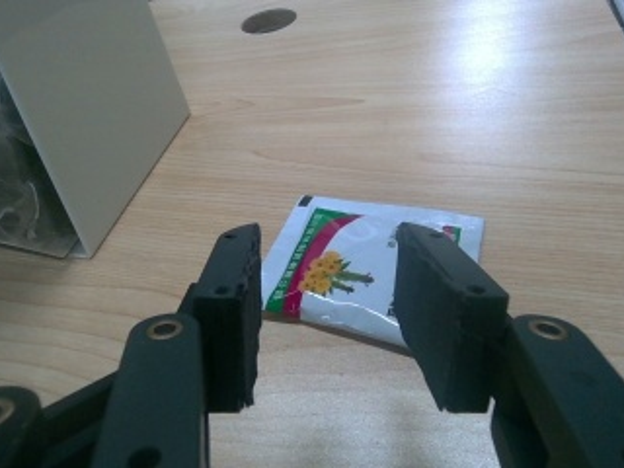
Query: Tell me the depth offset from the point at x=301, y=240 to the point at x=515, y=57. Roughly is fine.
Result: Along the viewing axis, the point at x=515, y=57 lies beyond the point at x=301, y=240 by 0.08 meters.
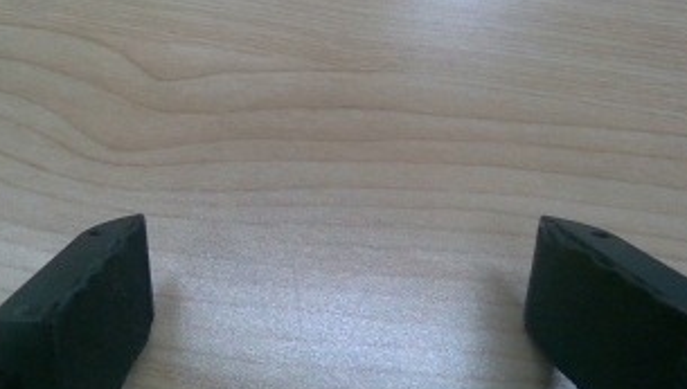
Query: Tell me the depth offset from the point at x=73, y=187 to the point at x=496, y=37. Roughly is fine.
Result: Along the viewing axis, the point at x=496, y=37 lies beyond the point at x=73, y=187 by 0.04 meters.
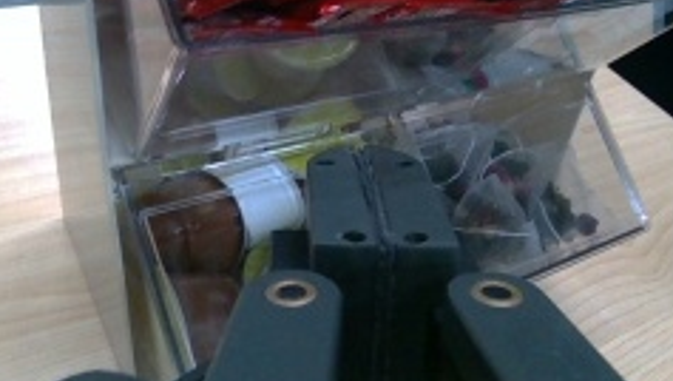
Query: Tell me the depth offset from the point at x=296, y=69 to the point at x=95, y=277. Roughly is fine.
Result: Along the viewing axis, the point at x=95, y=277 lies beyond the point at x=296, y=69 by 0.11 meters.
